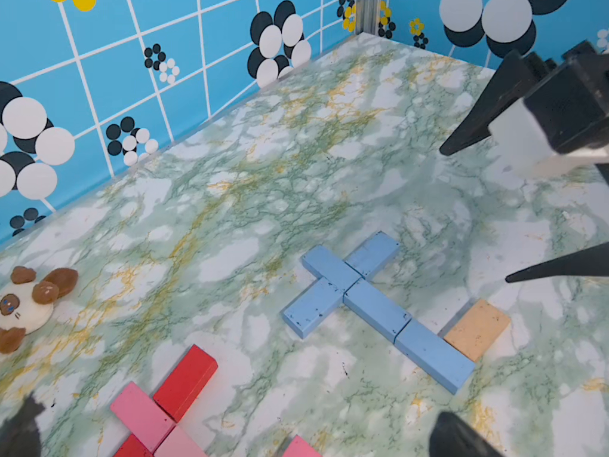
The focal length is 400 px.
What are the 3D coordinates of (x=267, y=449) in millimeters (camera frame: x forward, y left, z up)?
(355, 35, -177)

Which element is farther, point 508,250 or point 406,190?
point 406,190

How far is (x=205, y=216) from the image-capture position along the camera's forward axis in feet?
1.747

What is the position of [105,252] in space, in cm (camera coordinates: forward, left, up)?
(49.3, 26.2, -3.0)

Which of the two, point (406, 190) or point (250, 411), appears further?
point (406, 190)

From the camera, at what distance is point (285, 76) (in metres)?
0.772

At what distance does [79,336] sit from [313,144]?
0.410 metres

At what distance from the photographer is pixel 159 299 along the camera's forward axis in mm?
448

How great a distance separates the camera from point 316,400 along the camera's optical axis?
1.257 ft

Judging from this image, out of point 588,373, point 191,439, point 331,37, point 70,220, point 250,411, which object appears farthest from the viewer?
point 331,37

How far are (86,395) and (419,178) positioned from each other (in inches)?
18.36

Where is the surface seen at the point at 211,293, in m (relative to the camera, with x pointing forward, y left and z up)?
(0.455, 0.108, -0.069)

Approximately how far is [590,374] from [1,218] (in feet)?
2.308

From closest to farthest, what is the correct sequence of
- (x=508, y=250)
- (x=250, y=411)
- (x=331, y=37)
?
(x=250, y=411) < (x=508, y=250) < (x=331, y=37)

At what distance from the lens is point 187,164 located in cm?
60.5

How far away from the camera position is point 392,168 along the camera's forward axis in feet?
1.919

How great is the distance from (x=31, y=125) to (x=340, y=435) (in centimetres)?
52.4

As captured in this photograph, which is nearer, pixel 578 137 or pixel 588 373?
pixel 578 137

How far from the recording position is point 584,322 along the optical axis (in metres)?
0.436

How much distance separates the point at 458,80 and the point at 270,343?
21.41 inches

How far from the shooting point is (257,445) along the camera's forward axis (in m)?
0.356

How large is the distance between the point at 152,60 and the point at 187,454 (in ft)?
1.705

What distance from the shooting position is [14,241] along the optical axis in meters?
0.509
